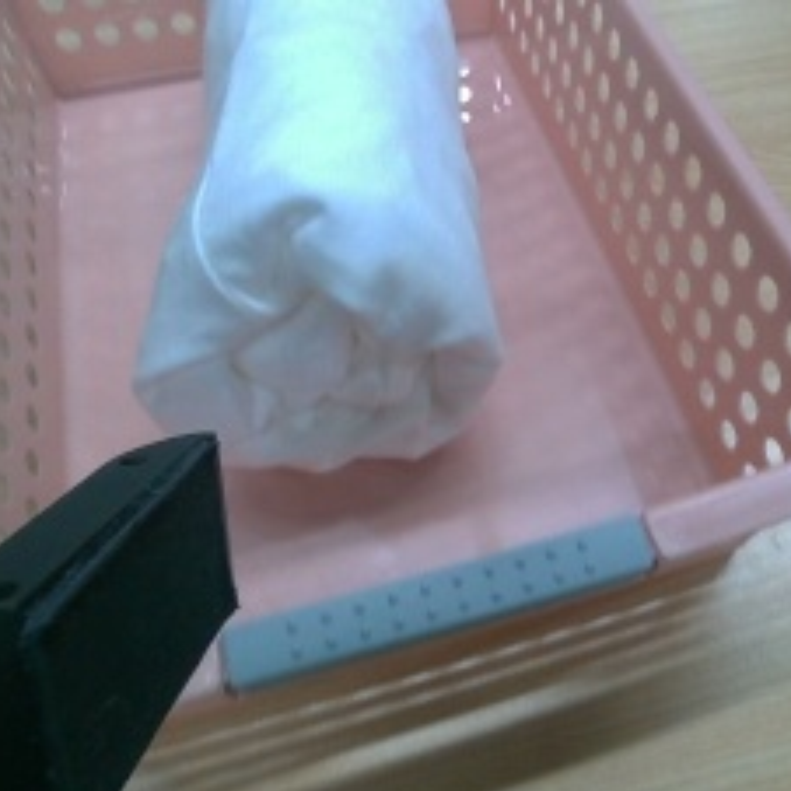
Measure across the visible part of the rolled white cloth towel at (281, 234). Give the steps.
Actual size ~ 7.1 cm
Opposite edges: (173, 234), (477, 234)
Size in pixels = 477 - 173 = 304 px
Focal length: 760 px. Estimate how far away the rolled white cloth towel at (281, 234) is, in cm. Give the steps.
Distance from the camera = focal length * actual size / size in pixels = 760 * 7.1 / 304 = 17.8 cm
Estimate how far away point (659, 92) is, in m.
0.224
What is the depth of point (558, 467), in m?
0.242
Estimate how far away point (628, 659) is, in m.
0.214
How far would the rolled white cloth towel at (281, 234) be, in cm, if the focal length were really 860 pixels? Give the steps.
Distance from the camera = focal length * actual size / size in pixels = 860 * 7.1 / 304 = 20.1 cm
